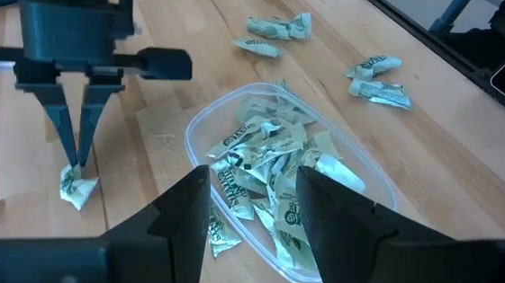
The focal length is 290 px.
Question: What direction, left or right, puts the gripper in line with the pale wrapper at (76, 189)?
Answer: Hmm, left.

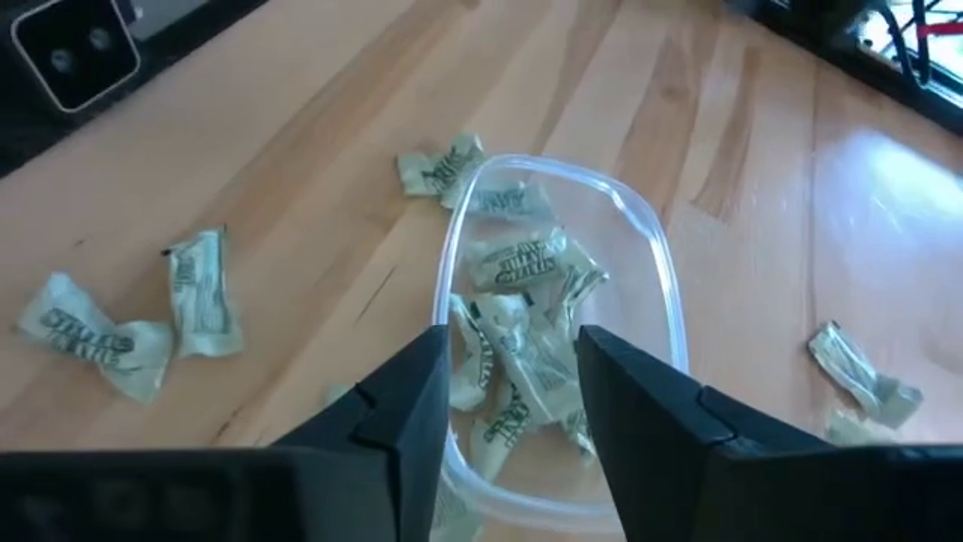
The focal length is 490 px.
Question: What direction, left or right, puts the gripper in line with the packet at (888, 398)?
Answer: Hmm, right.

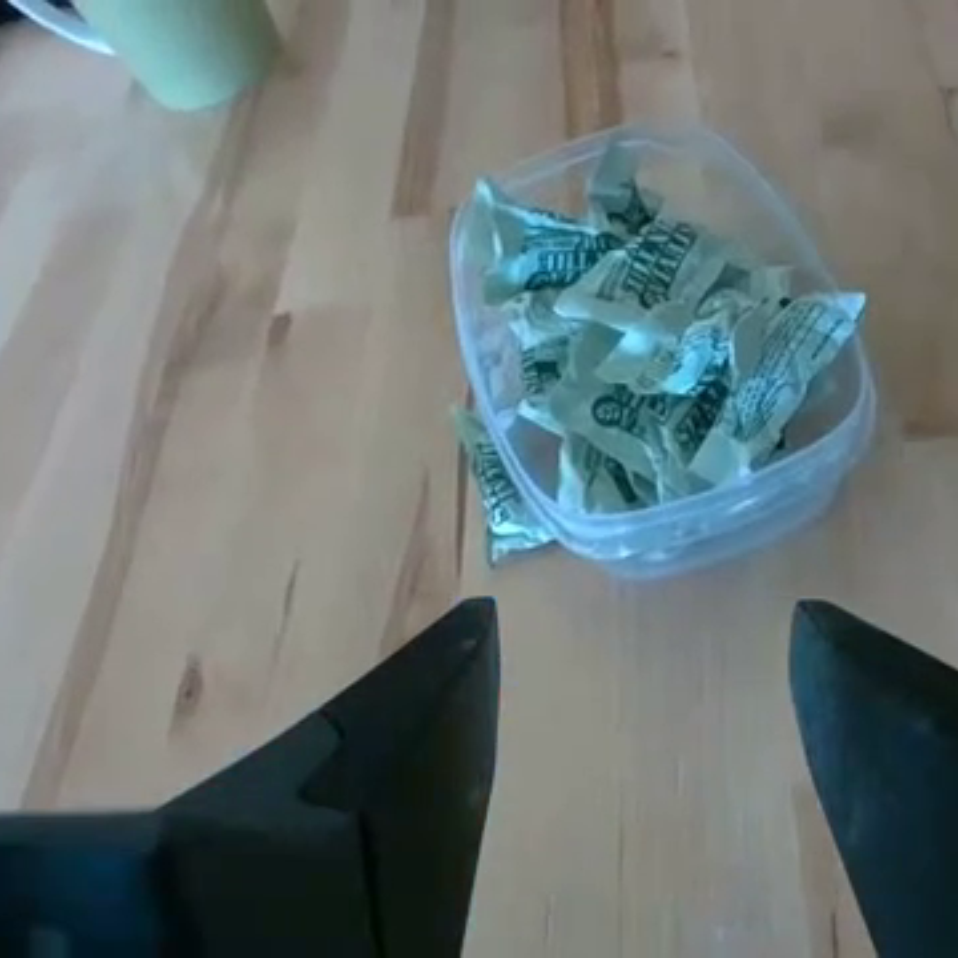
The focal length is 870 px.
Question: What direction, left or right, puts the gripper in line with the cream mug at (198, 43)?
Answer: Hmm, left.

